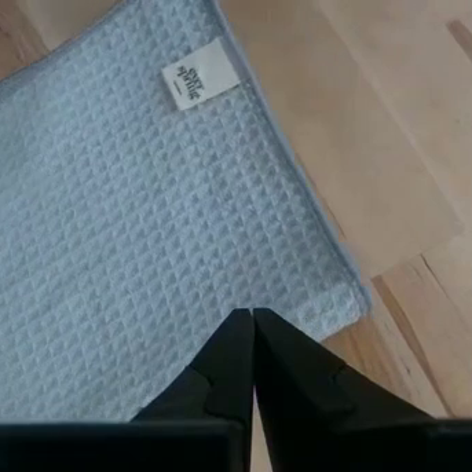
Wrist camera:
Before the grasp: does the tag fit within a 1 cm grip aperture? Nope.
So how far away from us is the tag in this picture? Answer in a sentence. Along the camera's viewing axis, the tag is 22.0 cm out.
